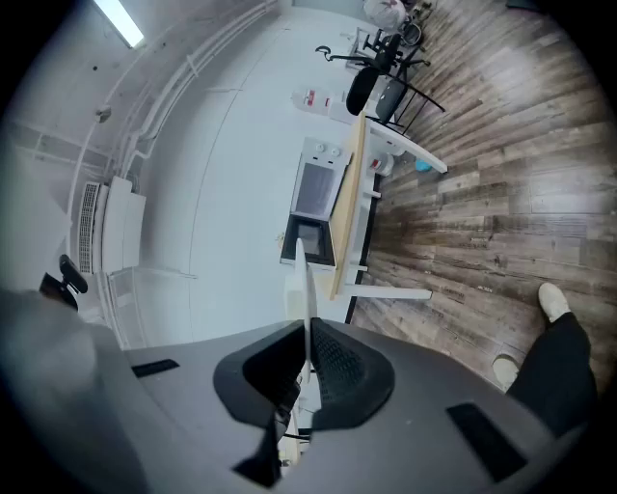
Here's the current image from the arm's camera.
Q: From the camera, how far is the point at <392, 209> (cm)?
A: 133.2 centimetres
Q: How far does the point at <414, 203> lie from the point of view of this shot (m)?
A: 1.054 metres
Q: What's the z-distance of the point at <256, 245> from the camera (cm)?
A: 155.3 centimetres
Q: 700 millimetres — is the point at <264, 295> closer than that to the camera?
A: Nope
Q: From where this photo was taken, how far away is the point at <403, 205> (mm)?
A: 1187 millimetres
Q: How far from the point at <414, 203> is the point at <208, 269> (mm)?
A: 2215 millimetres
